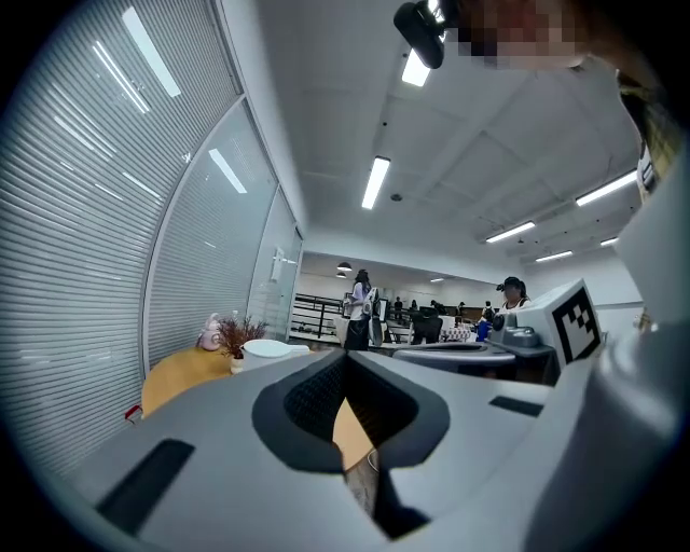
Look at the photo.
1. Which is at less depth: the spot at pixel [406, 182] or the spot at pixel [495, 265]?
spot at pixel [406, 182]
2. Which is at less depth: the spot at pixel [424, 249] or the spot at pixel [416, 283]?
spot at pixel [424, 249]
3. Which is at less depth: the spot at pixel [267, 253] or the spot at pixel [479, 224]?
spot at pixel [267, 253]
4. Along the viewing direction, how far away is the spot at pixel [335, 199] (m)? Just the number.
3.89
